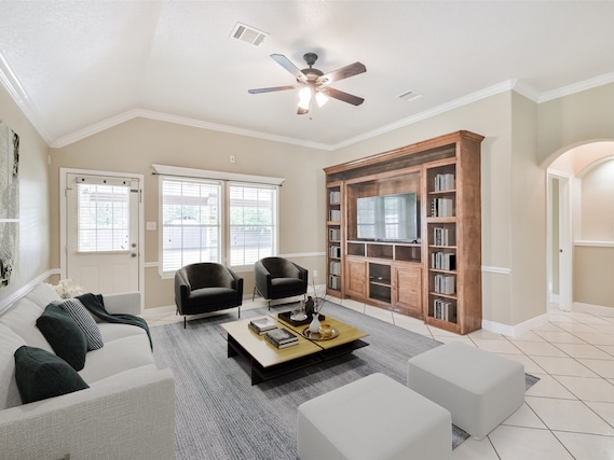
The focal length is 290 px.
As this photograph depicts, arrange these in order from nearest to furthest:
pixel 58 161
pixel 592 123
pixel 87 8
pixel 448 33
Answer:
pixel 87 8 < pixel 448 33 < pixel 592 123 < pixel 58 161

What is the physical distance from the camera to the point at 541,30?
2544mm

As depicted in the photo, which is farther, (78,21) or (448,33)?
(448,33)

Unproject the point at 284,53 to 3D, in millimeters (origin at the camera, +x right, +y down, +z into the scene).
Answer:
(-220, -1778, 2947)

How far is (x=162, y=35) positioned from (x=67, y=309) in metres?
2.45

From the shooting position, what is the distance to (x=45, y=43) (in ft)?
7.01

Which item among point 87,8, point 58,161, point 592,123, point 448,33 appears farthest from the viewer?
point 58,161

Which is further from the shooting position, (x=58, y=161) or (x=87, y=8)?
(x=58, y=161)

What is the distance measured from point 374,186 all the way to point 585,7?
3380 mm

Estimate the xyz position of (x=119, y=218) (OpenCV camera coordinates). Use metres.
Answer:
(-2.73, -0.17, 4.35)

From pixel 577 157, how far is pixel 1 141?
6981 millimetres

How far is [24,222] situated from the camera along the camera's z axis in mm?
2731

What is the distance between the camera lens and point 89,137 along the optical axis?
4153 mm

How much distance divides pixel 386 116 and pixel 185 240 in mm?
3845

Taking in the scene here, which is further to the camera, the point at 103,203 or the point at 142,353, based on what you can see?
the point at 103,203

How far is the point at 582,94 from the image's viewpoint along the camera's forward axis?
347cm

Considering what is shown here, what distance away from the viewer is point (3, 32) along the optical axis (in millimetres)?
1851

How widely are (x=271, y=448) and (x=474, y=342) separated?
269cm

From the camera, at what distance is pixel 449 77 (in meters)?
3.40

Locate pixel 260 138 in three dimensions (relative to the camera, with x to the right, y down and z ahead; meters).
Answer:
(-0.85, -1.71, 5.50)

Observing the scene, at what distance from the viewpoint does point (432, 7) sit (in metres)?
2.28

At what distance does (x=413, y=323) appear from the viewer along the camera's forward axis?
405cm

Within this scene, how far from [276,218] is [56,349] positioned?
13.1 ft
